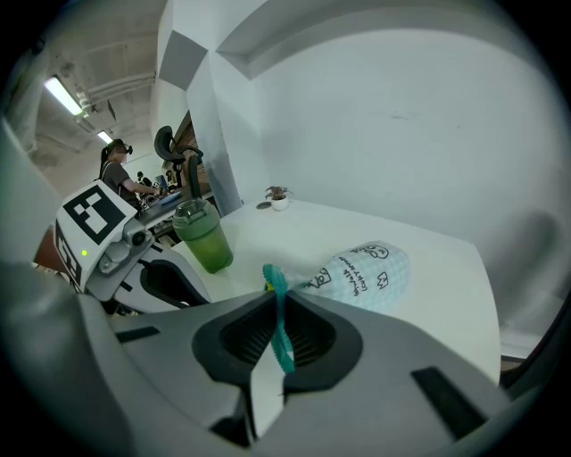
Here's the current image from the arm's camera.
Any idea how far pixel (391, 230) is from pixel (342, 129)? Answer in mm.
~340 mm.
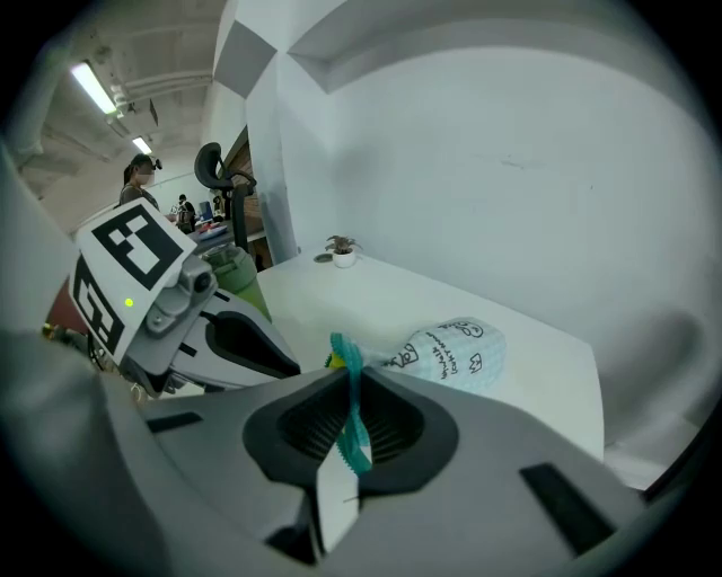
Any idea how far pixel (363, 373) is from pixel (271, 286)? Answer in mm.
~374 mm.
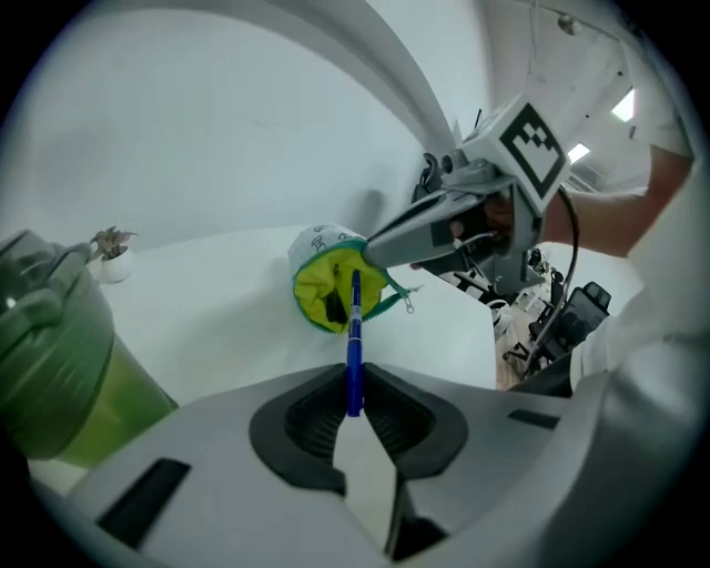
Any idea how far pixel (483, 274) is from pixel (394, 233)? Answer in mm.
~92 mm.
